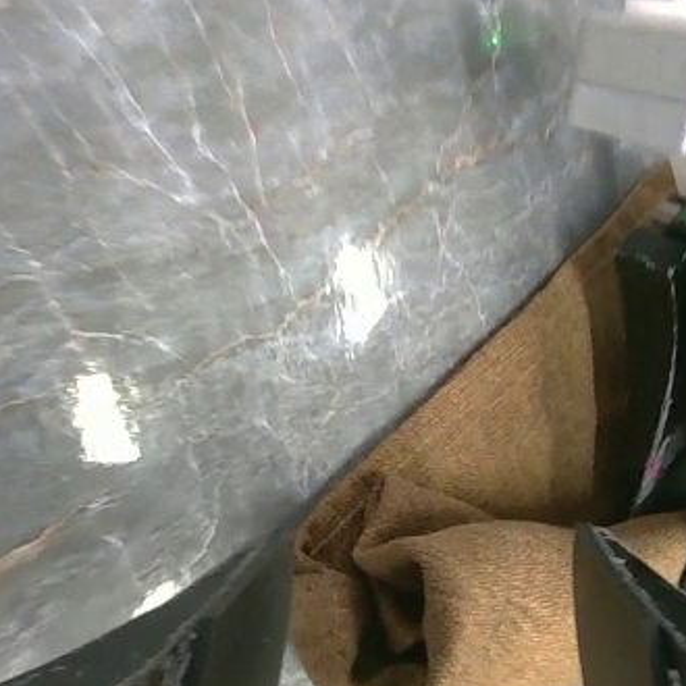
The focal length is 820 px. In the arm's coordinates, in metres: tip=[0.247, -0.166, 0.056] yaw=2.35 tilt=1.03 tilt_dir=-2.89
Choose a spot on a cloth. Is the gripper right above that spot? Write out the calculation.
Cloth: pixel (435, 620)
Where the gripper would land: (293, 522)
Offset right in the image ≈ 0.014 m
Offset up in the image ≈ -0.018 m
Image right, in the arm's axes = (cos(yaw), sin(yaw)) = (cos(2.35), sin(2.35)) = (-0.703, 0.711)
Image up, in the arm's axes = (-sin(yaw), cos(yaw)) = (-0.711, -0.703)
Move = offset right × image right + offset up × image up = 0.014 × (-0.703, 0.711) + (-0.018) × (-0.711, -0.703) = (0.003, 0.023) m
Target = tip + move = (0.247, -0.166) + (0.003, 0.023) = (0.250, -0.143) m
Length of the move = √(0.003² + 0.023²) = 0.023 m
Lined up (within 0.02 m)? 0.023 ≥ 0.02, so no
